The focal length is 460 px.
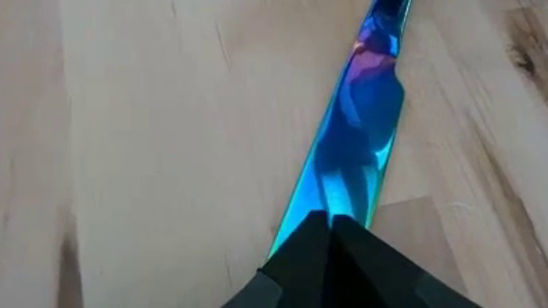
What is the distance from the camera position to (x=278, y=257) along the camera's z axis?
80 millimetres

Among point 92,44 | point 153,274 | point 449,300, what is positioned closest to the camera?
point 449,300

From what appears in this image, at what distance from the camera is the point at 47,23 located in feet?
0.392

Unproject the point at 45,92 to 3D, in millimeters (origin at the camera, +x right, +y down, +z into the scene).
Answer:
(-55, -15, 112)

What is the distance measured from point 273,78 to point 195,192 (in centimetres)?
3.7

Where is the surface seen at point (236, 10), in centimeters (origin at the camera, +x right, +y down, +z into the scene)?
(-1.0, -4.0, 12.8)

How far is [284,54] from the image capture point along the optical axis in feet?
0.408

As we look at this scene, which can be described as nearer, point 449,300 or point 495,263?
point 449,300

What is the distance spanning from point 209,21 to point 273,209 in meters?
0.055

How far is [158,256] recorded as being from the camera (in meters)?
0.100

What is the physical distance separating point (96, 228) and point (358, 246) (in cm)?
5.6

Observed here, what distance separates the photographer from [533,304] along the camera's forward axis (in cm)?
10.5

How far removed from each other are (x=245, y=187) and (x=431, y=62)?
0.065m

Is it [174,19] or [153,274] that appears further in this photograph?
[174,19]

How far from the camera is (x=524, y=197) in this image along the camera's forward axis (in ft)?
0.380

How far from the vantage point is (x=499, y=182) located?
0.383 ft

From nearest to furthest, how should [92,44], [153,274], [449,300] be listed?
[449,300] < [153,274] < [92,44]

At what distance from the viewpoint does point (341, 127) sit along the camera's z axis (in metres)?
0.115

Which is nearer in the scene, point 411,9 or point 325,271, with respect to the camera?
point 325,271

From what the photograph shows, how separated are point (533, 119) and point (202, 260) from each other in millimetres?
97

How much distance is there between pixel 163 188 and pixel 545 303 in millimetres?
93

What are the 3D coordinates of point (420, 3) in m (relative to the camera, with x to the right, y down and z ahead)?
(0.044, -0.045, 0.138)

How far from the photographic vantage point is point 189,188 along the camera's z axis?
10.7cm
